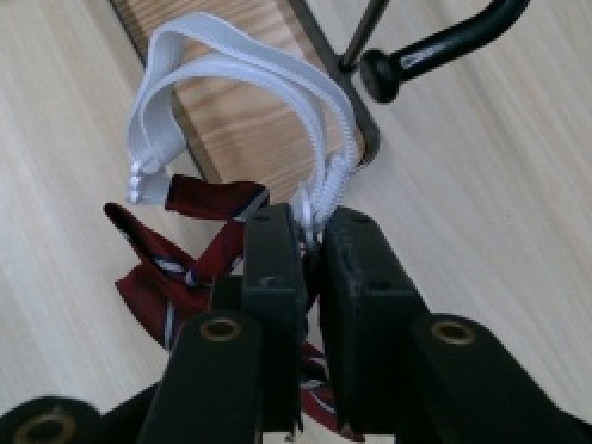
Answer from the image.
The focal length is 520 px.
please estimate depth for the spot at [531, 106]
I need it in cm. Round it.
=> 34
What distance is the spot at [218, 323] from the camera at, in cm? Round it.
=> 7
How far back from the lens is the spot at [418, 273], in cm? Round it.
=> 32
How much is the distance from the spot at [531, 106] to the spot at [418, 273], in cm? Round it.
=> 13
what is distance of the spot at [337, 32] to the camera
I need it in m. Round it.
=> 0.32
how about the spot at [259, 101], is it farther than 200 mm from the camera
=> Yes
